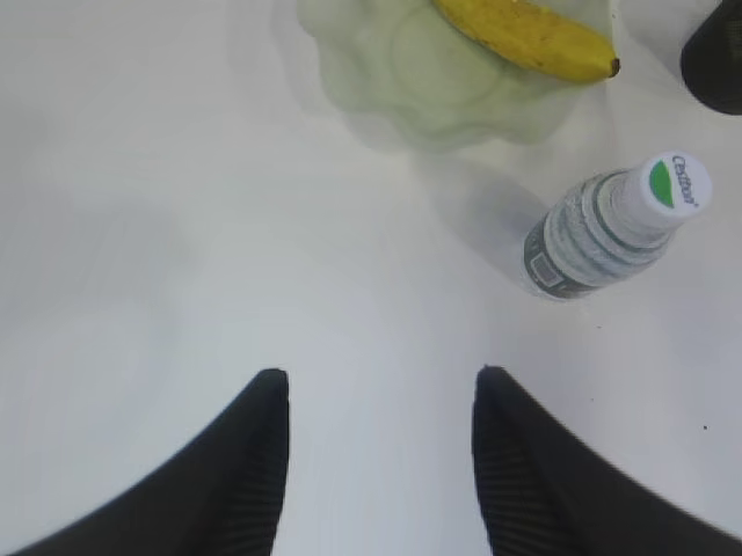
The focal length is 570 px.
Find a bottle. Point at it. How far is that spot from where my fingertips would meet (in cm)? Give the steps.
Where the fingertips would meet: at (381, 409), depth: about 12.0 cm
Bottle: at (609, 226), depth: about 28.0 cm
Ahead = object depth - fingertip depth = 28.0 - 12.0 = 16.0 cm
Right of the fingertips: about 11.4 cm
Down from the fingertips: about -4.8 cm
Distance = sqrt(ahead^2 + right^2 + down^2) = sqrt(16.0^2 + 11.4^2 + (-4.8)^2) = 20.2 cm
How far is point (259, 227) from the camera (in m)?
0.43
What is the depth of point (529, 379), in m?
0.40
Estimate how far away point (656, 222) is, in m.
0.25
